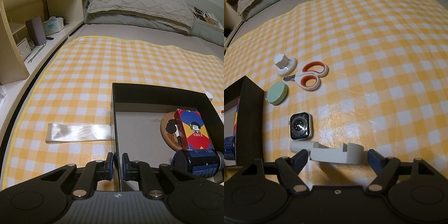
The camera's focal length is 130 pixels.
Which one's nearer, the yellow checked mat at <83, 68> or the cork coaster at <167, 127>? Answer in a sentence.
The cork coaster is nearer the lens.
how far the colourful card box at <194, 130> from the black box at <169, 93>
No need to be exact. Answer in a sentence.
It's about 3 in.
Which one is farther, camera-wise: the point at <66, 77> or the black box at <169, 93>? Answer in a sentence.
The point at <66, 77> is the more distant one.
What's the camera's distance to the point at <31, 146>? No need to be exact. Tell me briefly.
8 in.
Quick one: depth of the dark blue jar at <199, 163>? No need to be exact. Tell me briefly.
5 in or so.
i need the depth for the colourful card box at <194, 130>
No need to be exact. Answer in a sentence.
The colourful card box at <194, 130> sits about 8 in away.
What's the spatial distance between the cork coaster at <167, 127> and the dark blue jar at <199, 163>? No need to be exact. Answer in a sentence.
It comes to 4 in.
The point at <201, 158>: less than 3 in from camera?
no
